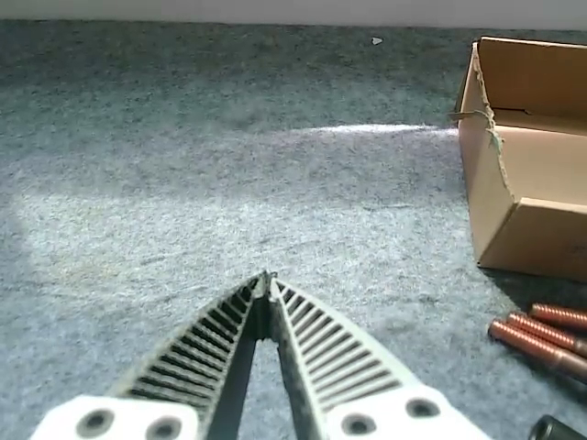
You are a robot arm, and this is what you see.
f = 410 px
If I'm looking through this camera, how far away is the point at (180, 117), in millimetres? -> That's 306 mm.
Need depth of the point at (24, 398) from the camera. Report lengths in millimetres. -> The camera is 178 mm from the point at (24, 398).
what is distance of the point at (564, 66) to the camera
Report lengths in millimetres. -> Close to 277 mm.
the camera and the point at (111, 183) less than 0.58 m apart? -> Yes.
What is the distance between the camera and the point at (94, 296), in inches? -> 8.3 in or so.
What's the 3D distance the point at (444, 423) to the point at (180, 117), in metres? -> Roughly 0.282 m in a straight line.
